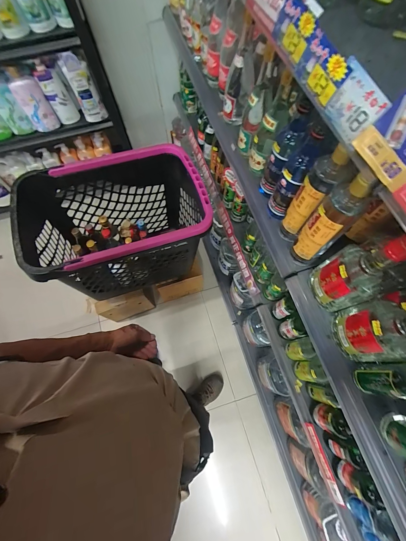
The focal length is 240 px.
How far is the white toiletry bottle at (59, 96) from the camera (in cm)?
111.4
